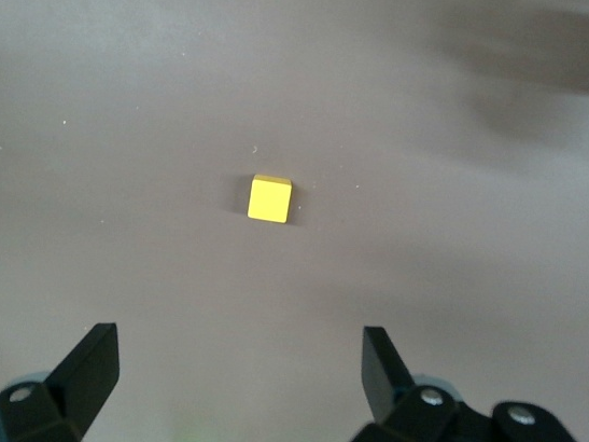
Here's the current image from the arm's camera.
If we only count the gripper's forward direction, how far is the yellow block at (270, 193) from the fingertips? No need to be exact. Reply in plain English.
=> The yellow block at (270, 193) lies ahead of the gripper tips, along the gripper axis, by 15 inches.
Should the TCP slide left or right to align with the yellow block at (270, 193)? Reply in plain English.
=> To reach the yellow block at (270, 193), the hand has to go right.
